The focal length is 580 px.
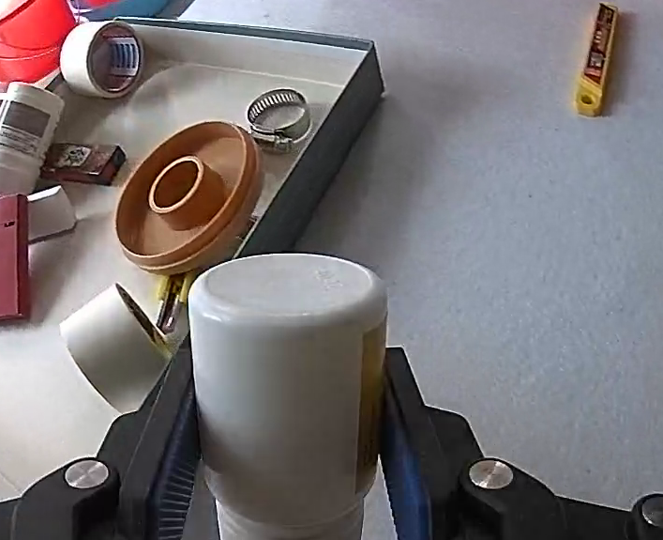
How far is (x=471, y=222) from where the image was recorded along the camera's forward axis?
261 mm

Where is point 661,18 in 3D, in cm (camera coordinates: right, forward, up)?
(22.0, 30.8, 15.7)

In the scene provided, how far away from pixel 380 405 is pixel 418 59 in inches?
10.77

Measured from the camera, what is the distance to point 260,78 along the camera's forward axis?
341 mm

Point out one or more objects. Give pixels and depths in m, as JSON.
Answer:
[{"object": "white plastic bottle", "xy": [285, 401], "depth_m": 0.090}, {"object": "worktop", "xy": [660, 279], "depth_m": 0.224}]

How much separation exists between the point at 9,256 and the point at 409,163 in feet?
0.701

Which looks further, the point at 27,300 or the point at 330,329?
the point at 27,300

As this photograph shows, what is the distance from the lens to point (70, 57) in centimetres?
32.4

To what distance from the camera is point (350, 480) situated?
9.9 centimetres

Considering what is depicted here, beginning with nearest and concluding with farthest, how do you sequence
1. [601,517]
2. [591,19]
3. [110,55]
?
[601,517], [591,19], [110,55]

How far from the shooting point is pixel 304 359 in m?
0.088

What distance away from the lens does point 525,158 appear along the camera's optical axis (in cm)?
27.3

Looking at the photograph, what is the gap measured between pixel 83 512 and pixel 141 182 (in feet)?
0.790

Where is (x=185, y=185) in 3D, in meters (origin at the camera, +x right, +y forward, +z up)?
(-0.072, 0.277, 0.041)

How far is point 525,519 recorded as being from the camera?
0.070m

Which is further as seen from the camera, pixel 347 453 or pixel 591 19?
pixel 591 19

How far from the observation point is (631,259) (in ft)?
0.761

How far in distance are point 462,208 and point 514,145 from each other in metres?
0.048
